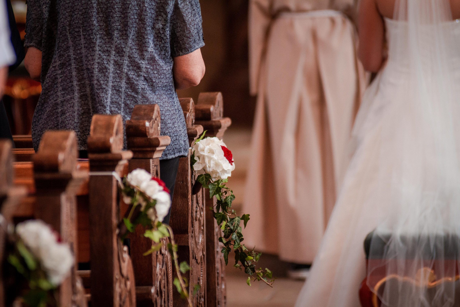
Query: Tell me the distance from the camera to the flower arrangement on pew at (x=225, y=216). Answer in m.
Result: Approximately 2.54 m.
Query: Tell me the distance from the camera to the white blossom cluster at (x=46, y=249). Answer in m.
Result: Approximately 1.52 m.
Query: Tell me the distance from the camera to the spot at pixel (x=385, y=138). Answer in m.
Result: Approximately 2.82 m.
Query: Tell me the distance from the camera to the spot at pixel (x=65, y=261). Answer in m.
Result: Approximately 1.53 m.
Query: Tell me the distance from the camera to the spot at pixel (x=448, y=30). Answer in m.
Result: Approximately 2.70 m.
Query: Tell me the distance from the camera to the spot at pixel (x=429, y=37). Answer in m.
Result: Approximately 2.71 m.
